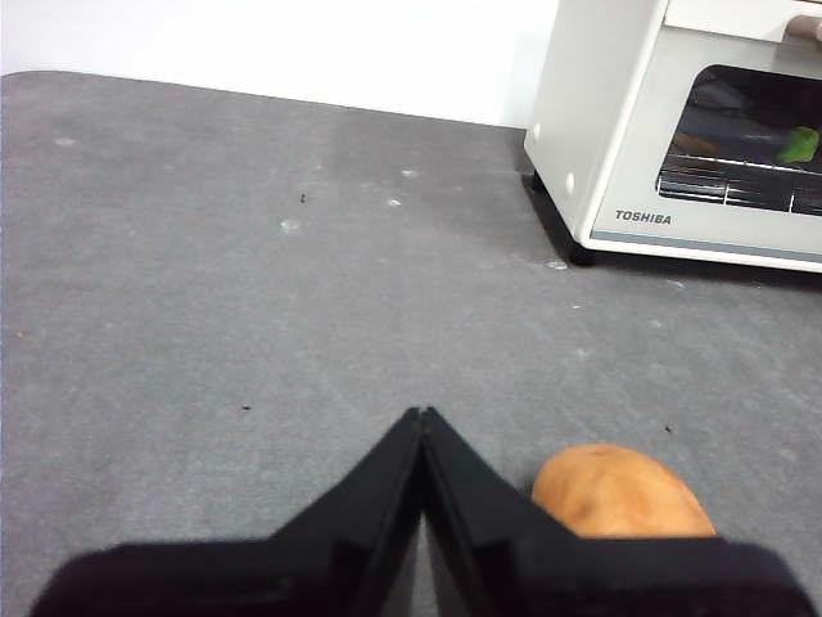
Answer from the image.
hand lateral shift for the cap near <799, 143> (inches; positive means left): -10
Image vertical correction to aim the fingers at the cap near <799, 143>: up
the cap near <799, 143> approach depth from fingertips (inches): 12
